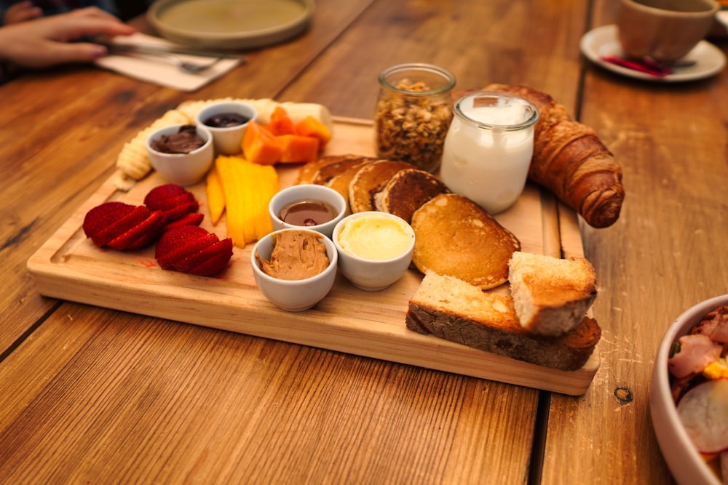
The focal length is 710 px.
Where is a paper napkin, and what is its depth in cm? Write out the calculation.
Location: (161, 65)
Edges: (98, 59), (234, 67)
Size in the image = √((234 − 98)² + (67 − 59)²) = 136 px
Real size ≈ 14.1 cm
Depth = focal length × real size ÷ size in the image = 710 × 14.1 ÷ 136 = 73.6 cm
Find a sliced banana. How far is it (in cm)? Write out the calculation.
Location: (187, 115)
Edges: (117, 158), (325, 106)
Size in the image = √((325 − 117)² + (158 − 106)²) = 214 px
Real size ≈ 17.6 cm
Depth = focal length × real size ÷ size in the image = 710 × 17.6 ÷ 214 = 58.4 cm
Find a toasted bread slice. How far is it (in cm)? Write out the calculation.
Location: (493, 324)
Edges: (410, 299), (590, 355)
Size in the image = √((590 − 410)² + (355 − 299)²) = 189 px
Real size ≈ 11.0 cm
Depth = focal length × real size ÷ size in the image = 710 × 11.0 ÷ 189 = 41.3 cm
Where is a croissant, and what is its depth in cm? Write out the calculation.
Location: (572, 160)
Edges: (518, 86), (614, 221)
Size in the image = √((614 − 518)² + (221 − 86)²) = 166 px
Real size ≈ 12.1 cm
Depth = focal length × real size ÷ size in the image = 710 × 12.1 ÷ 166 = 51.8 cm
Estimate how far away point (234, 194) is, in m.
0.513
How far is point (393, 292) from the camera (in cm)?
45.3
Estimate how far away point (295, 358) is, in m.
0.434
